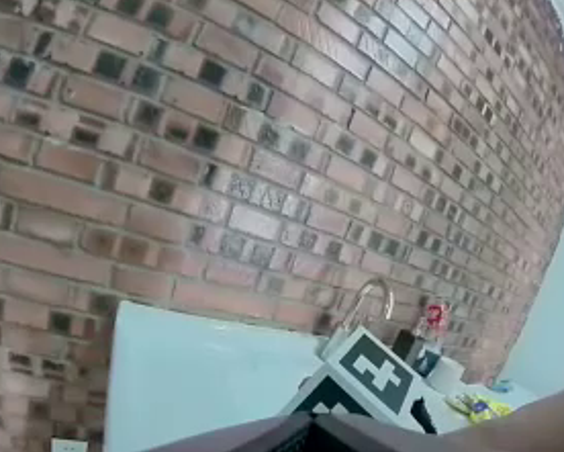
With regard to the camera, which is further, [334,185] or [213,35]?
[334,185]

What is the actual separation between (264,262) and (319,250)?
142 millimetres

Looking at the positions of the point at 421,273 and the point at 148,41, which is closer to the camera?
the point at 148,41

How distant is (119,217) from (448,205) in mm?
897

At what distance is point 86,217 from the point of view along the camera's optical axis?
1.734 feet

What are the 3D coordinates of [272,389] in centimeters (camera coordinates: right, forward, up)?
(-2.3, 55.7, -32.1)

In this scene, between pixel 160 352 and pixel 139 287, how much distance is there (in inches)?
5.61

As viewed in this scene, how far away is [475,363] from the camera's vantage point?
1.23 meters

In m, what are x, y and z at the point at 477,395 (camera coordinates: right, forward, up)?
(0.570, 0.715, -0.491)

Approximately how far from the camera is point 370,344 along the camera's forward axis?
20.9 cm

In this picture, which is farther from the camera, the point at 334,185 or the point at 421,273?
the point at 421,273

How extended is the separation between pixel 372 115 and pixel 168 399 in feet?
2.39

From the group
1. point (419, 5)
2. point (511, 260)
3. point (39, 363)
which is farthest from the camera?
point (511, 260)

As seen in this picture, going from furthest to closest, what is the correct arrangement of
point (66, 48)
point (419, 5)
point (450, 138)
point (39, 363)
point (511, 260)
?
point (511, 260)
point (450, 138)
point (419, 5)
point (39, 363)
point (66, 48)

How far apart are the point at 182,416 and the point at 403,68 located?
2.929 feet

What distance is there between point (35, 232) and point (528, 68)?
1.62 metres

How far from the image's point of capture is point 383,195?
2.565 feet

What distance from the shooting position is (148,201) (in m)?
0.57

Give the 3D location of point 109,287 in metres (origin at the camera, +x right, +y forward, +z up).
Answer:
(-0.340, 0.563, -0.113)

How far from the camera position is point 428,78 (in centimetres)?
77.0

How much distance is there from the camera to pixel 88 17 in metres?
0.46

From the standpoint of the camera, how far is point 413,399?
17.7 cm

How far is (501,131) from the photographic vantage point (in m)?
0.95
